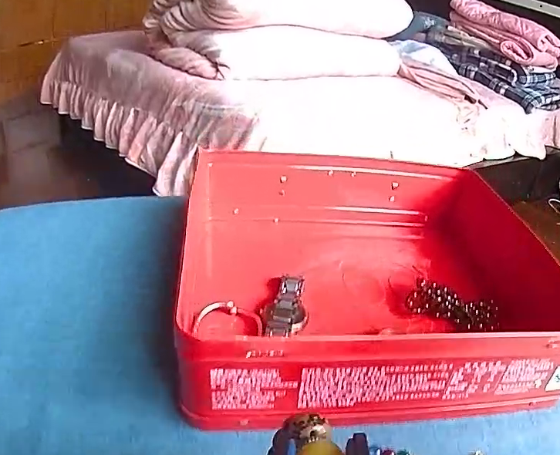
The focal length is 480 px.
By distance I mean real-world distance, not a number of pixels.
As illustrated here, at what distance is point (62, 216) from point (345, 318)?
28.1 cm

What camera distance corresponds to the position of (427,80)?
1400 mm

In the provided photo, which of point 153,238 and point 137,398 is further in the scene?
point 153,238

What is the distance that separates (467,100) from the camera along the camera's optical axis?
54.06 inches

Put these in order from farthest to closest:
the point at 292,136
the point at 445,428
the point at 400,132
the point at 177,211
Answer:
the point at 400,132
the point at 292,136
the point at 177,211
the point at 445,428

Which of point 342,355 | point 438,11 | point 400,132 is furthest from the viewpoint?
point 438,11

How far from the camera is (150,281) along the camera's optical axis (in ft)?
1.12

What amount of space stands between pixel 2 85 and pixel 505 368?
3.38 meters

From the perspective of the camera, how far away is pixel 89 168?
1.87m

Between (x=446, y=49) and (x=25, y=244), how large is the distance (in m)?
1.81

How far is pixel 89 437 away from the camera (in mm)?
221

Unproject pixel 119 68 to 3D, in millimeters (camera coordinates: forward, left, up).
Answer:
(1418, 517, 532)

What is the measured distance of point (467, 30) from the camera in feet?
5.47

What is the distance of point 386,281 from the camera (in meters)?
0.36

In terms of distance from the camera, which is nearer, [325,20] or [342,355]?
[342,355]

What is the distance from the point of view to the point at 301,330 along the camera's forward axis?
305mm

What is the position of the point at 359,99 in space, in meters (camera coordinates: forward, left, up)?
(1.141, -0.190, 0.324)

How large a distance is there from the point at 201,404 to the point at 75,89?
6.074ft

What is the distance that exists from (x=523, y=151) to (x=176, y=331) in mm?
1725

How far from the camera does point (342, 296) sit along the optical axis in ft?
1.12

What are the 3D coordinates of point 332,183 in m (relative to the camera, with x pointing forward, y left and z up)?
(0.418, -0.046, 0.039)

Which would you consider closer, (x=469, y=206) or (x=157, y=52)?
(x=469, y=206)

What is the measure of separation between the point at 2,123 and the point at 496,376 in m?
2.98
